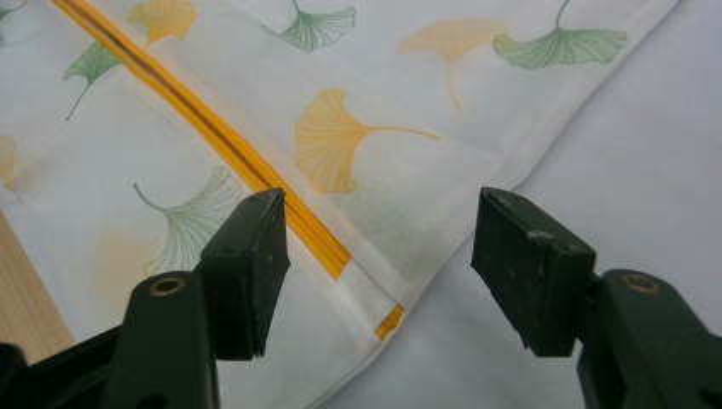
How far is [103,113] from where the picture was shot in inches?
8.26

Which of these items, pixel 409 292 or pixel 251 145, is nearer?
pixel 409 292

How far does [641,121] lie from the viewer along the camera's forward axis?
152 mm

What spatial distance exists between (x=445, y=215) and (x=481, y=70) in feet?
0.254

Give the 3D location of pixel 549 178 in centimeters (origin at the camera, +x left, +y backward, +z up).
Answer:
(-7.6, -14.9, 1.0)

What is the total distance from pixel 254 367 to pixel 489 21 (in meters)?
0.194

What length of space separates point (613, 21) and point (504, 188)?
4.17 inches

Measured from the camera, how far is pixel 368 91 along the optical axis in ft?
0.598

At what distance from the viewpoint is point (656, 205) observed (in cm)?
13.7

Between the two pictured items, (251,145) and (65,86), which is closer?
(251,145)

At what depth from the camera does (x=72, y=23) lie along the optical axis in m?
0.254

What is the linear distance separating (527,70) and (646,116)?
5.2 cm

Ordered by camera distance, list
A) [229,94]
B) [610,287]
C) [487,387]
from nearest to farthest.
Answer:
[610,287]
[487,387]
[229,94]

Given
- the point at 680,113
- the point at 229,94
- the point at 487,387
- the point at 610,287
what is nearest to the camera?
the point at 610,287

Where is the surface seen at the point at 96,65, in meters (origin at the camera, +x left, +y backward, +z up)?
(0.164, -0.228, 0.086)

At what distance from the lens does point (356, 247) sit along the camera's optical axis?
148mm

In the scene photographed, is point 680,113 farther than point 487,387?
Yes

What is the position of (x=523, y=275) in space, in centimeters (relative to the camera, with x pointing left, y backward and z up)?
(-3.5, -8.0, -1.5)

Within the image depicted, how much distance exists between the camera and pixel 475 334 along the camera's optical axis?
12.9 cm

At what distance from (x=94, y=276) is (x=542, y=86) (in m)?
0.221

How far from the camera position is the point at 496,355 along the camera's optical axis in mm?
126

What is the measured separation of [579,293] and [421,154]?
0.325 feet

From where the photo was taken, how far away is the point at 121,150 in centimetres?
19.5
